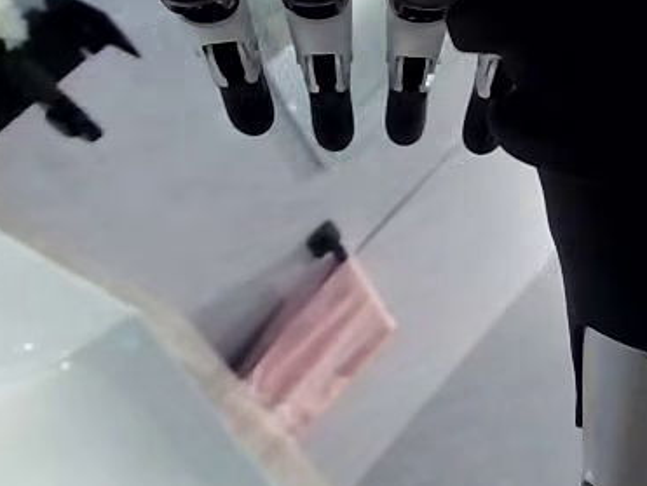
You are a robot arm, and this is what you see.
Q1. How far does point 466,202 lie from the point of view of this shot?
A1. 1.185 metres, roughly.

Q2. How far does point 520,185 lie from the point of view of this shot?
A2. 1.348 metres, roughly.

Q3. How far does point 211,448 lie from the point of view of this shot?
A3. 0.410 metres, roughly.

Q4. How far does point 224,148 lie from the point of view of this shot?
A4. 0.687 metres, roughly.

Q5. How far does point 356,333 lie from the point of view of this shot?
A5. 1.075 metres, roughly.

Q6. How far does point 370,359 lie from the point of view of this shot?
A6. 1.170 metres, roughly.

